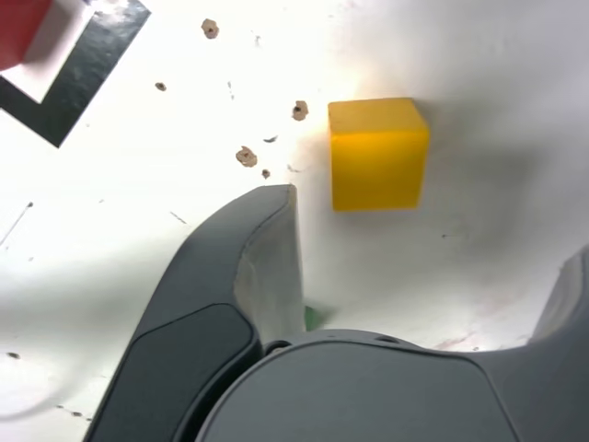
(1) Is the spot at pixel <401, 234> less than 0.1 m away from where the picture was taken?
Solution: No
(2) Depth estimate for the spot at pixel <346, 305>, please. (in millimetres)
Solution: 272 mm
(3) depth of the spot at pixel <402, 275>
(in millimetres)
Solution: 251 mm
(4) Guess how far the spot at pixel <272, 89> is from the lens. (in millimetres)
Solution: 178 mm
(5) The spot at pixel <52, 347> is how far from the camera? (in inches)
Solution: 12.9 in
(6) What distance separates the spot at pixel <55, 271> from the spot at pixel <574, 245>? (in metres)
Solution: 0.359 m
